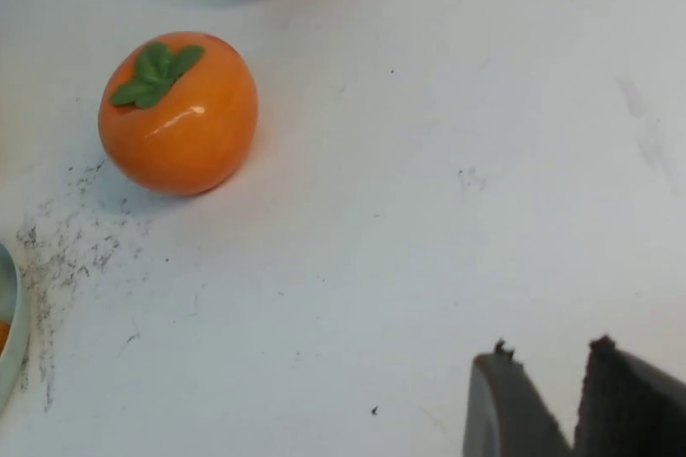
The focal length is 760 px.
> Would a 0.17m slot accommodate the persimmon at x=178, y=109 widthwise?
Yes.
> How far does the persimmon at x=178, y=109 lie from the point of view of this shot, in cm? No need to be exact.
36cm.
